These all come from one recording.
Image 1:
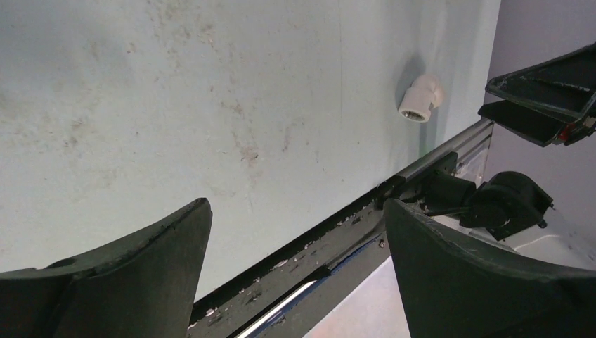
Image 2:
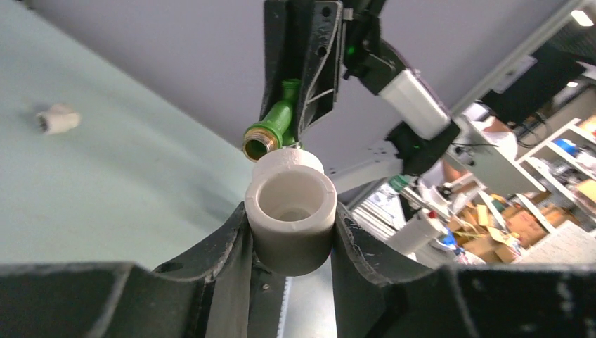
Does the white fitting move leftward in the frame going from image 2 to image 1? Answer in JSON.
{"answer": "no"}

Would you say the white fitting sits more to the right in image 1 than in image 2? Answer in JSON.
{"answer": "yes"}

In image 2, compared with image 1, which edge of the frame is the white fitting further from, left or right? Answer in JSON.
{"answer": "right"}

